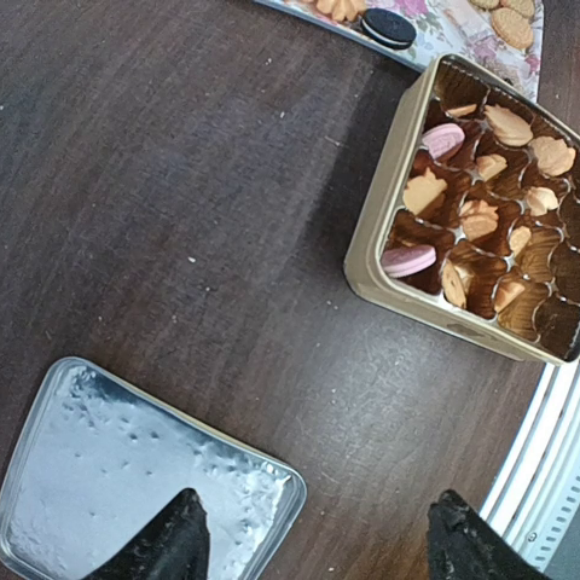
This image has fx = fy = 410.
(1) If you swept your gaze across the photo from one side edge to the other, which edge, left or right, should you start from to reach the black sandwich cookie @ [384, 27] as early as possible?
Solution: Right.
(2) If pixel rows were numbered from the bottom of the photo upward, which of the black sandwich cookie @ [384, 27] or the pink cookie @ [444, 139] would sit on a higher-numbered row?
Solution: The black sandwich cookie.
